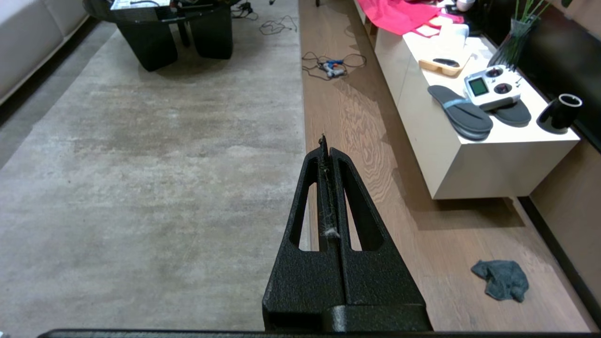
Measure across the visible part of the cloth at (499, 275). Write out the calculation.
Physical span ≈ 13.4 cm
Edge pixels: (498, 300), (501, 260)
Span in pixels = √((501 - 498)² + (300 - 260)²) = 40 px
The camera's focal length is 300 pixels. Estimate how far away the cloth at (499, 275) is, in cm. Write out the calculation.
Depth = focal length × physical span / span in pixels = 300 × 13.4 / 40 = 100.5 cm
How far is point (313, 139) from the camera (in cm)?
152.2
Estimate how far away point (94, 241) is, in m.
1.159
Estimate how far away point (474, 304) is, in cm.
99.9
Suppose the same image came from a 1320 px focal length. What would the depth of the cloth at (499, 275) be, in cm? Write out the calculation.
Depth = focal length × physical span / span in pixels = 1320 × 13.4 / 40 = 442.2 cm
